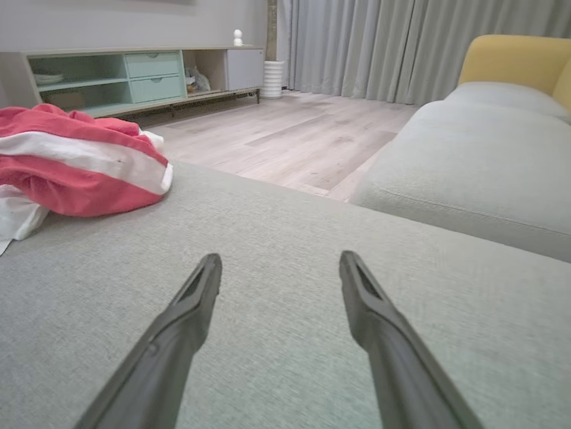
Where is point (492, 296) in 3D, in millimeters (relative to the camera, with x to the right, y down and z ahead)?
(162, 64, 227)

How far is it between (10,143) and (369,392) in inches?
14.31

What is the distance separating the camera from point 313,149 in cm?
181.4

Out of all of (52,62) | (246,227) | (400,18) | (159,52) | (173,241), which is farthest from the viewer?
(400,18)

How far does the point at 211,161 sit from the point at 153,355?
158.4 cm

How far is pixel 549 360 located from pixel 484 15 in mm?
3572

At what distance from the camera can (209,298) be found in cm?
8.9

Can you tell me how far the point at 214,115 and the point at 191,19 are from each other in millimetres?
805

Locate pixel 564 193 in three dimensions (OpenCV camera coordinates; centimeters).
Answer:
(45.9, -3.5, 48.4)

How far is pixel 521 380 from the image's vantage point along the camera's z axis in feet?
0.537

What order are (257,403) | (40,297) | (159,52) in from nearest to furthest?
1. (257,403)
2. (40,297)
3. (159,52)

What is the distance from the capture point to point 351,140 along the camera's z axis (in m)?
2.003

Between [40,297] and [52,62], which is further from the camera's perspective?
[52,62]

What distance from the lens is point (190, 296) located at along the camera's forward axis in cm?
8.3

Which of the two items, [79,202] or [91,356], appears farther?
[79,202]

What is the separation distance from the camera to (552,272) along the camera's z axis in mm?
268

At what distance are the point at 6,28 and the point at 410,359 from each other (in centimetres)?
237.7

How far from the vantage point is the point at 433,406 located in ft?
0.178

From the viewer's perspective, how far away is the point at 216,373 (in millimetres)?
164

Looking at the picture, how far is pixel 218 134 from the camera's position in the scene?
200.8 cm

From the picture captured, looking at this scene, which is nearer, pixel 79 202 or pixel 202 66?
pixel 79 202

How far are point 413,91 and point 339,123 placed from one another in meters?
1.380

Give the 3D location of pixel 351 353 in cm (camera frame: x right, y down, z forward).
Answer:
(4.1, 8.6, 17.6)
